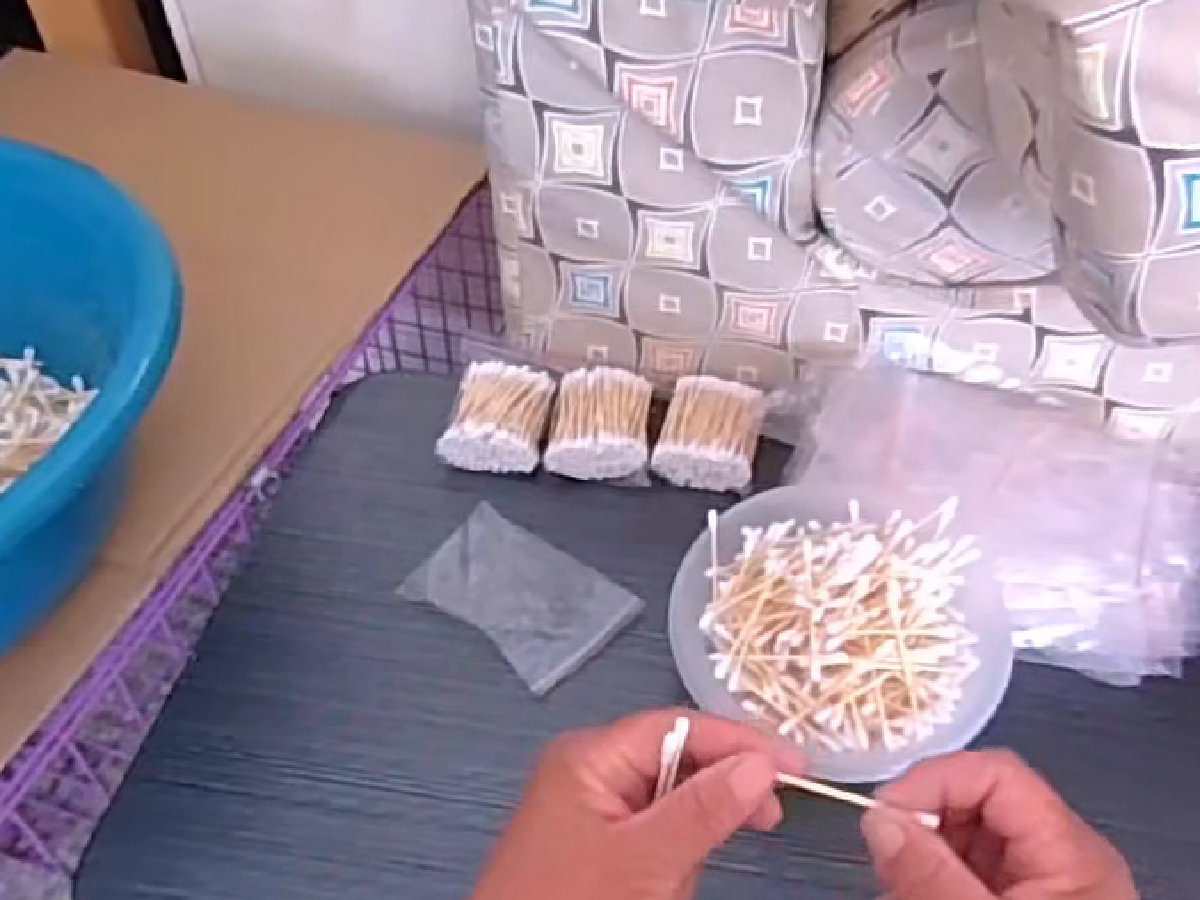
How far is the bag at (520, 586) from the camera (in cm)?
61.1
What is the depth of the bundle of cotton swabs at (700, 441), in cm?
69.4
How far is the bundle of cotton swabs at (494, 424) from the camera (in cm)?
69.1
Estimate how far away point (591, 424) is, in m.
0.68
